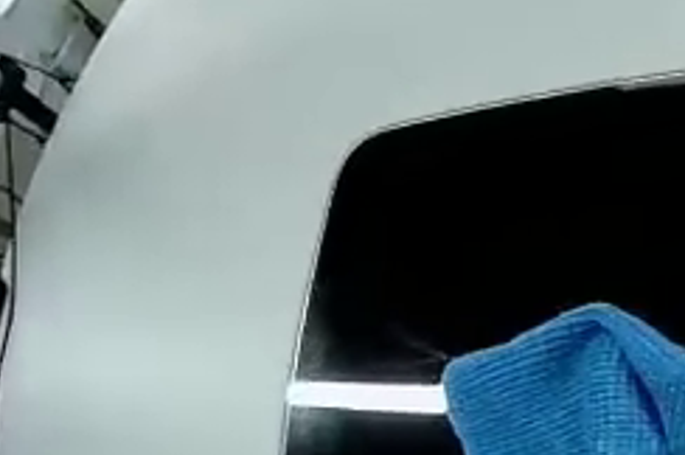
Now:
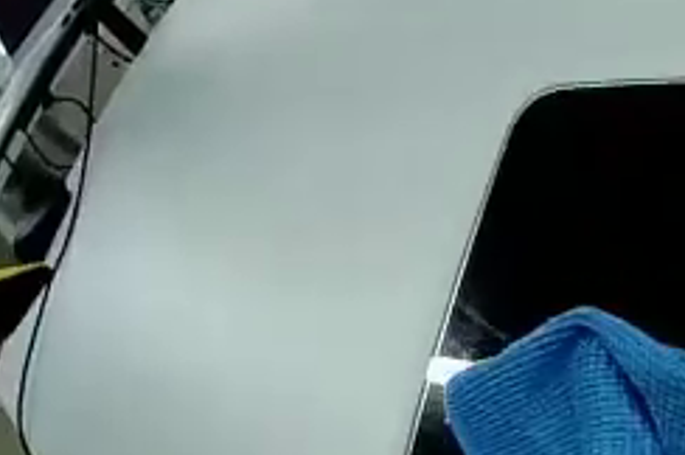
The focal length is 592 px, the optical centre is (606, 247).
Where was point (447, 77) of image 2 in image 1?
[310, 124]
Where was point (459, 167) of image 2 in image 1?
[322, 209]
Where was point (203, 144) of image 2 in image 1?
[115, 216]
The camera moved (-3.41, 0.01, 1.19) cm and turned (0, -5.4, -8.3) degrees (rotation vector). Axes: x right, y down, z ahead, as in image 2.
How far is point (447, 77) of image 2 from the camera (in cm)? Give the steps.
Same point in image 1: (310, 124)
Lens distortion: too large to triangulate
Estimated depth ≈ 24.4 cm
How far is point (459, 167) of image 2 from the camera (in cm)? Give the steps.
Same point in image 1: (322, 209)
Lens distortion: too large to triangulate
Estimated depth ≈ 21.4 cm
